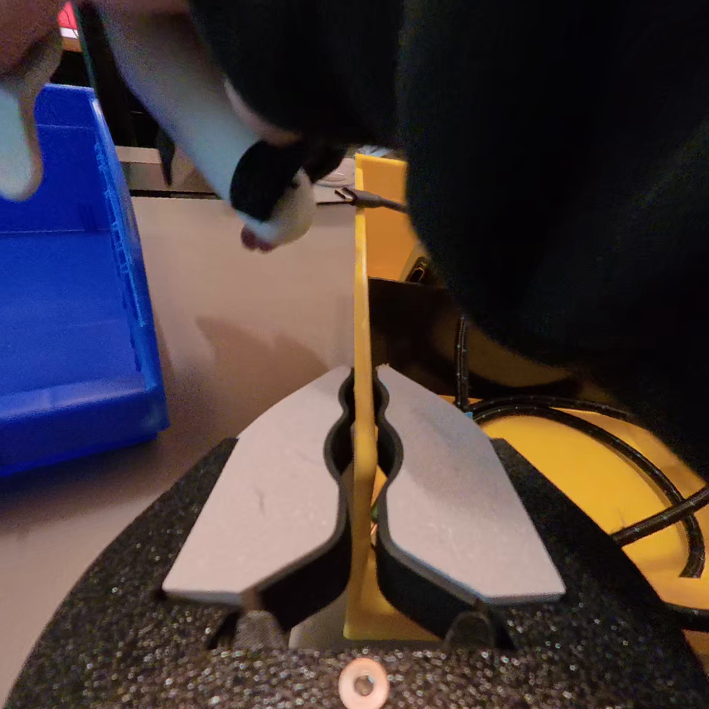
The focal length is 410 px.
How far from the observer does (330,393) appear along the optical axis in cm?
11.0

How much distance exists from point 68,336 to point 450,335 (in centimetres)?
23.8

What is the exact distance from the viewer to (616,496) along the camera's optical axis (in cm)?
20.3

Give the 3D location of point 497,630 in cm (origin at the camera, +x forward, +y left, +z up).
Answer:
(5.4, -2.1, -4.0)

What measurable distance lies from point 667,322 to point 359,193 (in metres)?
0.201

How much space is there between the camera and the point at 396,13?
65 millimetres

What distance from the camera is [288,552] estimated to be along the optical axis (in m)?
0.065

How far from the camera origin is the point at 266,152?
13.2 cm

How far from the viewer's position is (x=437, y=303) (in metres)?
0.217

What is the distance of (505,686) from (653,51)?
6.8 cm

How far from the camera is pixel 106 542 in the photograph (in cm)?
16.9

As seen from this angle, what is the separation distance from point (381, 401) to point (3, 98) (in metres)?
0.163

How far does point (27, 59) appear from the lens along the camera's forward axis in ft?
0.490

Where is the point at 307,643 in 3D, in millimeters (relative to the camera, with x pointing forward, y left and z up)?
(146, 18, -113)

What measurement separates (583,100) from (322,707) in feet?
0.235

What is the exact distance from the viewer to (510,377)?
9.27 inches

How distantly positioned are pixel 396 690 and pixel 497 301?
52 millimetres

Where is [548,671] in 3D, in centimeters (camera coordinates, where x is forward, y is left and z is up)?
(4.5, -2.4, -4.0)
